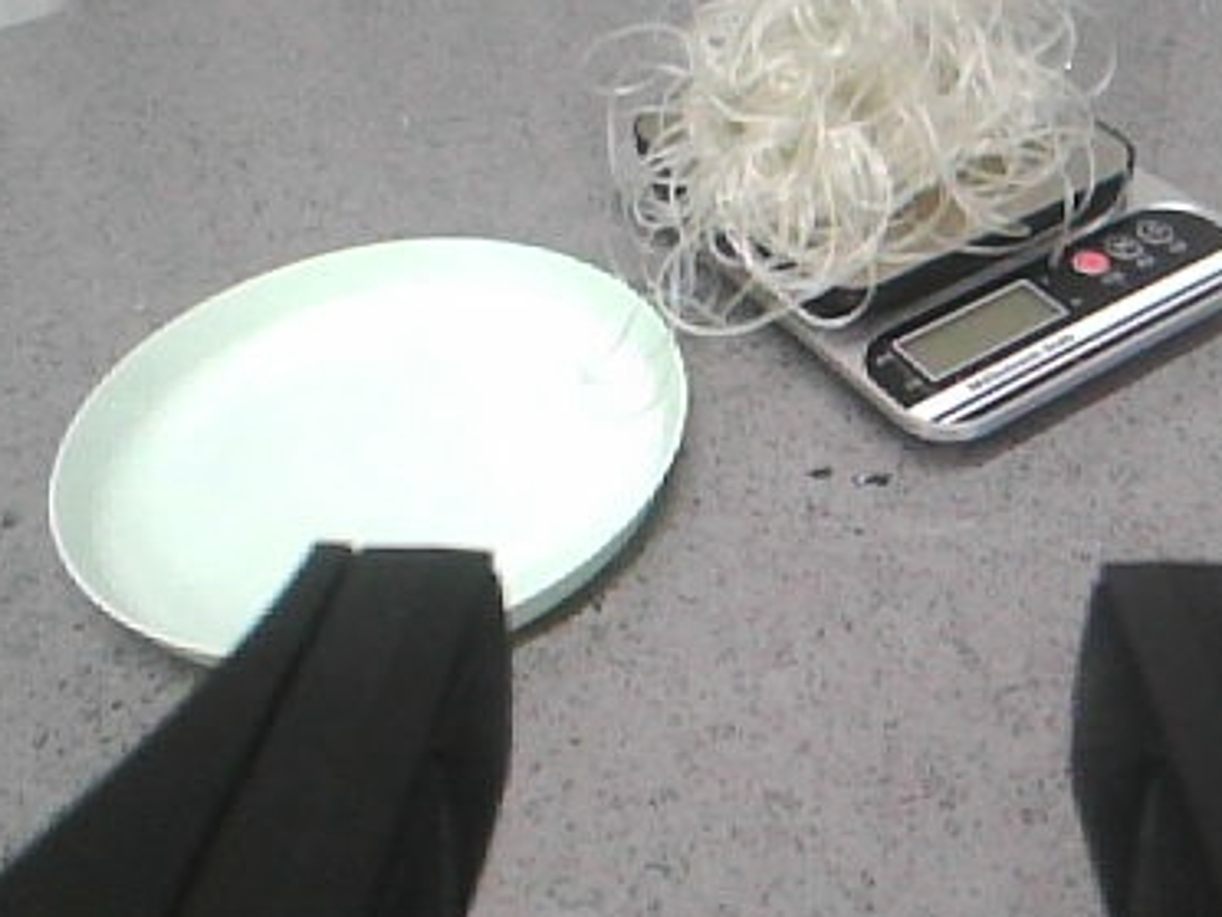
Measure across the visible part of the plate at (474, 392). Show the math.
True span ≈ 18.2 cm
Opposite edges: (52, 480), (685, 405)
Span in pixels = √((685 - 52)² + (480 - 405)²) = 637 px
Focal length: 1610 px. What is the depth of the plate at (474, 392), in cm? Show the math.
Depth = focal length · true span / span in pixels = 1610 · 18.2 / 637 = 46.0 cm
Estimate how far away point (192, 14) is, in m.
0.756
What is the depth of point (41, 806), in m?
0.399
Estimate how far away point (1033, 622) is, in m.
0.430
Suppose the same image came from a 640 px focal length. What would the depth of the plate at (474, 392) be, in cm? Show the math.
Depth = focal length · true span / span in pixels = 640 · 18.2 / 637 = 18.3 cm
